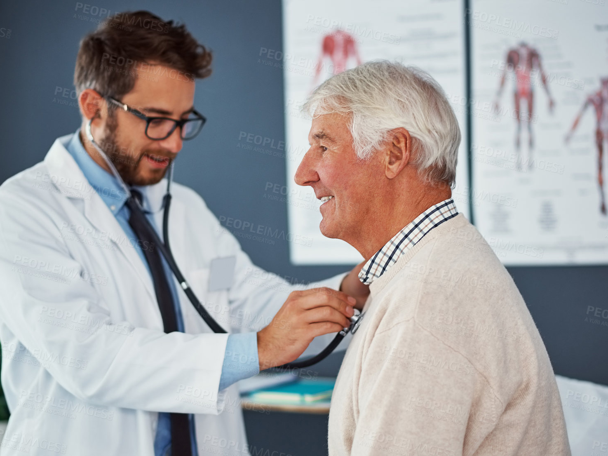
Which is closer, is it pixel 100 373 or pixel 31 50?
pixel 100 373

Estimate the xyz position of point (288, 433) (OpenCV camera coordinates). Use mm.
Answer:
(-70, 909, 2700)

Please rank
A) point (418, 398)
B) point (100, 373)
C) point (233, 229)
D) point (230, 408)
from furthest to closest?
point (233, 229)
point (230, 408)
point (100, 373)
point (418, 398)

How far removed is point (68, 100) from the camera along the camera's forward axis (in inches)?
117

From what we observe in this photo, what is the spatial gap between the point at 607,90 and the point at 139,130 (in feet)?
5.39

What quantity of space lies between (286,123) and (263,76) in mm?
237

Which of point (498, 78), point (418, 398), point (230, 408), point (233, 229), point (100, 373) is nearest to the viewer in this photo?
point (418, 398)

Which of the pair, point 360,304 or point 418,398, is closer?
point 418,398

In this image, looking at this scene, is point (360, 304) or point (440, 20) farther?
point (440, 20)

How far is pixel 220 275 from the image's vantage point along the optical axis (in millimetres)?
1644

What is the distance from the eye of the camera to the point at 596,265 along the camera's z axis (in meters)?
2.26

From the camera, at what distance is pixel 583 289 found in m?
2.29

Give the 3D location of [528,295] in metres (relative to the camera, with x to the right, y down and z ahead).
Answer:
(0.85, 0.26, 2.35)

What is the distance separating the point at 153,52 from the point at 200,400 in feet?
2.85

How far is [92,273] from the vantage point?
4.59 ft

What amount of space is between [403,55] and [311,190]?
0.67 meters

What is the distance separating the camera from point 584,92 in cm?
223

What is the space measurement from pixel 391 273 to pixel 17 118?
261 cm

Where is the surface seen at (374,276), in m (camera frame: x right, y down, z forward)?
(0.13, 0.09, 1.11)

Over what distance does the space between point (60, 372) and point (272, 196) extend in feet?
5.19

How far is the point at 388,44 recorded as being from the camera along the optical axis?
98.1 inches

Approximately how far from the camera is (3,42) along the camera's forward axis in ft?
9.85

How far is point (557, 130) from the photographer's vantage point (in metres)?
2.27
